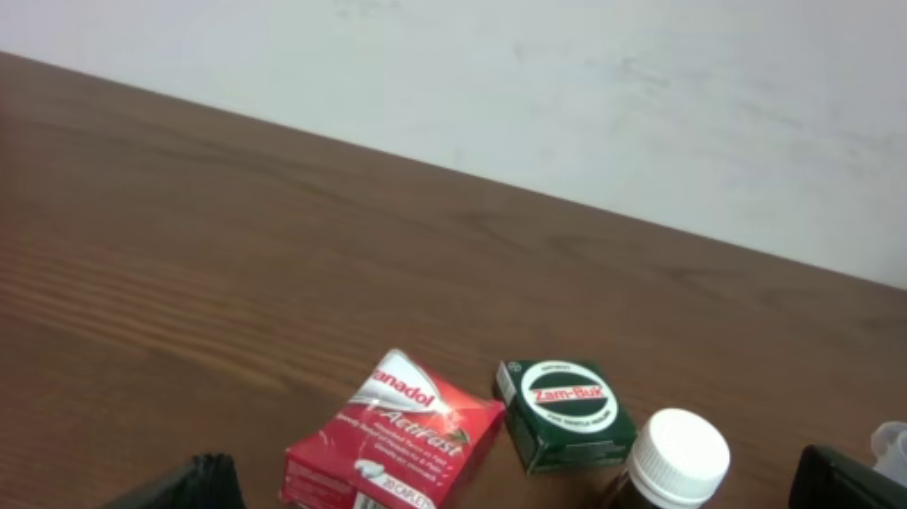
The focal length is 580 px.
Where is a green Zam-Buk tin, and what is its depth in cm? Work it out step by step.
Pixel: (563, 411)
Edges: (560, 359), (572, 467)
Size in pixels = √((572 - 560)² + (467 - 359)²) = 109 px
Physical size ≈ 6.7 cm
Distance from the camera = focal length × physical size / size in pixels = 580 × 6.7 / 109 = 35.7 cm
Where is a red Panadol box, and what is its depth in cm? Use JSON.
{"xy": [395, 461], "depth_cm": 25.6}
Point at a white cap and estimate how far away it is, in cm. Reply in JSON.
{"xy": [683, 456], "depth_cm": 19.1}
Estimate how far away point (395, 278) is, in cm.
44.3
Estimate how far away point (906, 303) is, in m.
0.634
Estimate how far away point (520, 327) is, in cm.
43.0
